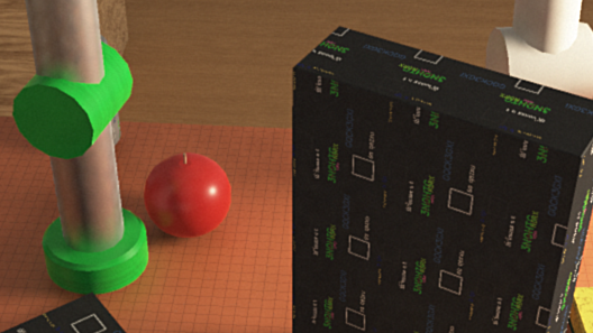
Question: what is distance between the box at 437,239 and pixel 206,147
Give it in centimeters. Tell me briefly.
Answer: They're about 45.6cm apart.

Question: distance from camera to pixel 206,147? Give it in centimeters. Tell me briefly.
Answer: Around 112.3cm.

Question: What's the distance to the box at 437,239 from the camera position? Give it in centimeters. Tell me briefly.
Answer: The camera is 71.1cm from the box at 437,239.

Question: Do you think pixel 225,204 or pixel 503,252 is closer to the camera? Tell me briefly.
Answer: Pixel 503,252 is closest.

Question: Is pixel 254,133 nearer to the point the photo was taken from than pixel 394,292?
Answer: no

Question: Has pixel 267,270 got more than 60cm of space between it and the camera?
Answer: yes

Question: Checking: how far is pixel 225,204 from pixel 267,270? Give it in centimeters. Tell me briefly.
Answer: They're about 7.1cm apart.

